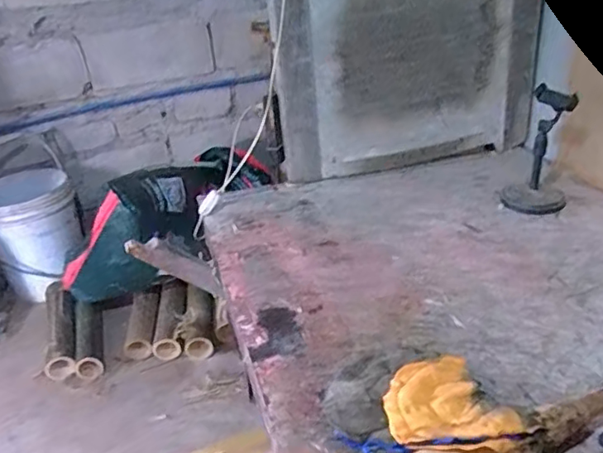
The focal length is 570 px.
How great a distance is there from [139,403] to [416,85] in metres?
0.974

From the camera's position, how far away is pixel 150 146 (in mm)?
1913

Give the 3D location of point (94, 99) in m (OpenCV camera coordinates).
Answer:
(-0.649, -0.397, 1.785)

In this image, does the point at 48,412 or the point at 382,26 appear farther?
the point at 48,412

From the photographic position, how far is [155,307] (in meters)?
1.606

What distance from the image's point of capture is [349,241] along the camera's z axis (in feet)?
3.170

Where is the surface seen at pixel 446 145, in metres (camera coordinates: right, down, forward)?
(0.306, -0.171, 1.219)

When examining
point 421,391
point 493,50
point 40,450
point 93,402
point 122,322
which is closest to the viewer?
point 421,391

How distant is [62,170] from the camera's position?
1.778 metres

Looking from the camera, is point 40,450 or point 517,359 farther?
point 40,450

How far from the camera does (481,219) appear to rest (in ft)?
3.330

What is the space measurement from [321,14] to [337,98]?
6.51 inches

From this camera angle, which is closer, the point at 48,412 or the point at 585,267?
the point at 585,267

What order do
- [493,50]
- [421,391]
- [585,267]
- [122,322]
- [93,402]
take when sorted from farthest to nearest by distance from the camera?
[122,322] > [93,402] > [493,50] > [585,267] > [421,391]

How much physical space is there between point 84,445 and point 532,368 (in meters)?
1.025

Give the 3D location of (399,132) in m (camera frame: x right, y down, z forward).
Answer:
(0.202, -0.193, 1.180)

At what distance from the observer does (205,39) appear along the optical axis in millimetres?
1851

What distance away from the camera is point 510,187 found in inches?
43.78

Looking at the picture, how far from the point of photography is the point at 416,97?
3.777ft

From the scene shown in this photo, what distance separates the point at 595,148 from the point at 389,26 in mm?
451

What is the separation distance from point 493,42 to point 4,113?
1392mm

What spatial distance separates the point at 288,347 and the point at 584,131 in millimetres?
744

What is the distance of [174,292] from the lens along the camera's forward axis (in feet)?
5.189
